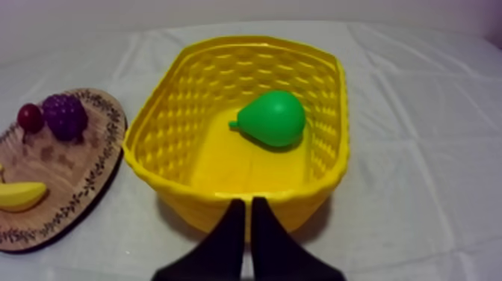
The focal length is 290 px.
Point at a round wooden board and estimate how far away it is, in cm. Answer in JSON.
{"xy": [90, 175], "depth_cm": 31.0}
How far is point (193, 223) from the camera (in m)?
0.234
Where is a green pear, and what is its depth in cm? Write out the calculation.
Location: (273, 117)
Edge pixels: (248, 104), (303, 132)
Apparent size = √((303 − 248)² + (132 − 104)²) = 62 px
Real size ≈ 7.1 cm
Distance = focal length × real size ÷ apparent size = 290 × 7.1 ÷ 62 = 33.2 cm
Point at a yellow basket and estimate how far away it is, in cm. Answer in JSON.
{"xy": [157, 142], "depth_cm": 26.6}
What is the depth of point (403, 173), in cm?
31.3
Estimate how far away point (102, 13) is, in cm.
54.5
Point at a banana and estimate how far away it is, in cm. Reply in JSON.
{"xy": [19, 196], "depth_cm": 26.5}
